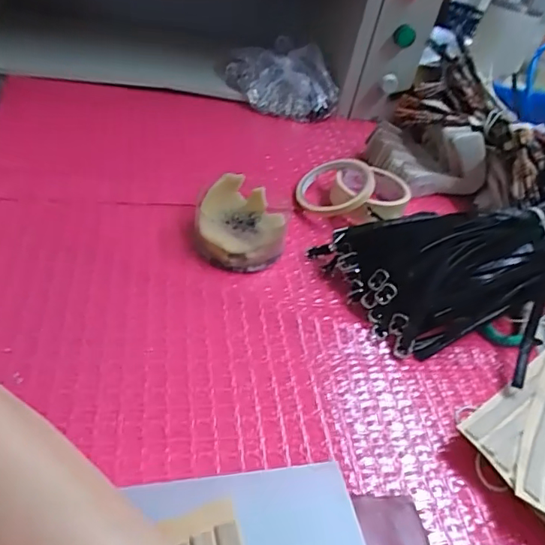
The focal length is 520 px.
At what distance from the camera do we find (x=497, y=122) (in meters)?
0.640

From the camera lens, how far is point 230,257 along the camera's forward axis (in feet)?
1.639

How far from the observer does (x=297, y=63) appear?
0.799m

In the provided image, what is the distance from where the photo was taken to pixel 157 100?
30.74 inches

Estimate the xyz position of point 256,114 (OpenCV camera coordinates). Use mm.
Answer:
(-25, -248, 803)

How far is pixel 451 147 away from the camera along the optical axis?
64.5cm

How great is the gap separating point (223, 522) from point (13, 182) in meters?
0.413

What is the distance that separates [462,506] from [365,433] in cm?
8.0

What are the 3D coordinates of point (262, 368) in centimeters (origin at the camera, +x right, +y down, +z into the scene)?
(-0.8, 7.9, 42.8)

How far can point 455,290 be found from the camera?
47.2 cm

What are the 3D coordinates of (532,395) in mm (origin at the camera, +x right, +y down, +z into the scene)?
(225, 107, 457)

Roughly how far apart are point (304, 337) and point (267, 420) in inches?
3.59

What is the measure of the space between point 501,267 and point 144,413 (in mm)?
344

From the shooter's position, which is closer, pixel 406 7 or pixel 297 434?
pixel 297 434

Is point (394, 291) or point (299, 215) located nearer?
point (394, 291)

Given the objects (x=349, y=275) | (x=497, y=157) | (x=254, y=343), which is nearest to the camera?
(x=254, y=343)

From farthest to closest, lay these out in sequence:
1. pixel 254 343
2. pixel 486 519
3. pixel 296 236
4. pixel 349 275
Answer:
pixel 296 236, pixel 349 275, pixel 254 343, pixel 486 519

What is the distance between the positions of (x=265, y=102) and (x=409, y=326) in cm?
45.8

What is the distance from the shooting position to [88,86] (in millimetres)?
757

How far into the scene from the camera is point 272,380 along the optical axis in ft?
1.386

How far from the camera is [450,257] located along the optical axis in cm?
48.0

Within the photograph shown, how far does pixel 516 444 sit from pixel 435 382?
0.075m

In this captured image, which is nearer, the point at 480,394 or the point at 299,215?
the point at 480,394
